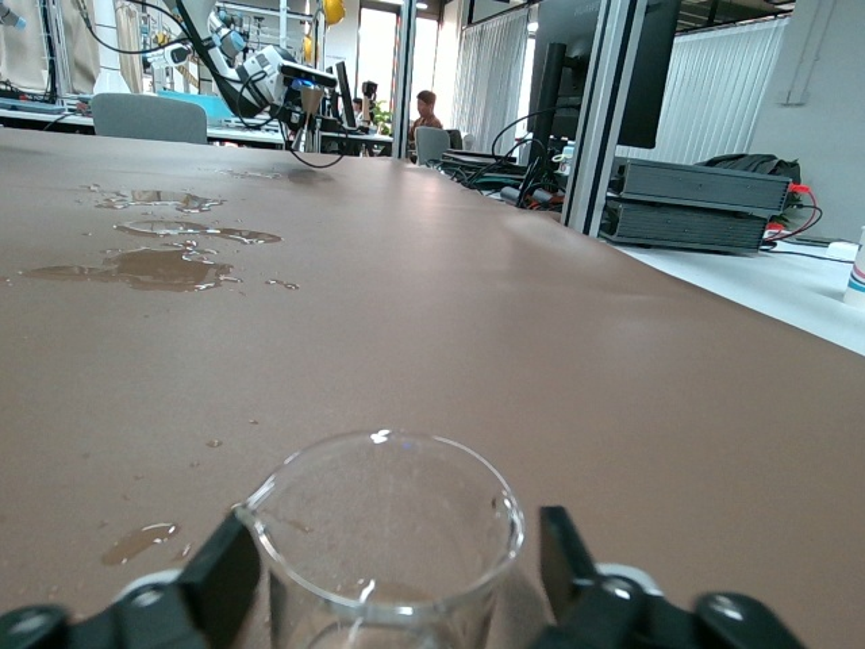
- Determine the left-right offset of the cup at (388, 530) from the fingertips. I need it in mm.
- 4 mm left
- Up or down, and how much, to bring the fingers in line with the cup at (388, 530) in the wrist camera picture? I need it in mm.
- 2 mm down
